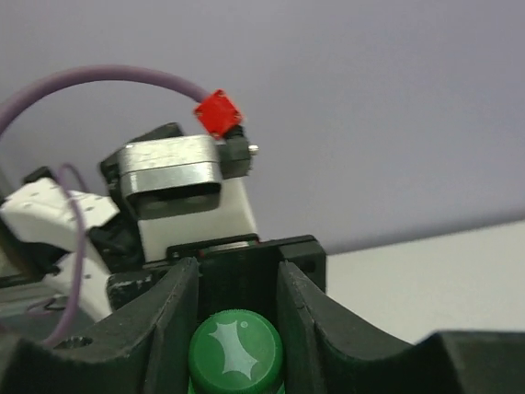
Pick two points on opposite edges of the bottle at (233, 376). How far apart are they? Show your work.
Real size ≈ 2.6 cm
Edges: (190, 376), (281, 376)
Apparent size = 281 − 190 = 91 px
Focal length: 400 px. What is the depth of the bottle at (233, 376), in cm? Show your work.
Distance from the camera = focal length × real size ÷ apparent size = 400 × 2.6 ÷ 91 = 11.4 cm
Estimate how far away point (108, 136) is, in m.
0.65
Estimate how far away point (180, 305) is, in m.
0.11
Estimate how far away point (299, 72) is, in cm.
60.8
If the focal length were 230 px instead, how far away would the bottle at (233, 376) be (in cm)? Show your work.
Distance from the camera = focal length × real size ÷ apparent size = 230 × 2.6 ÷ 91 = 6.6 cm
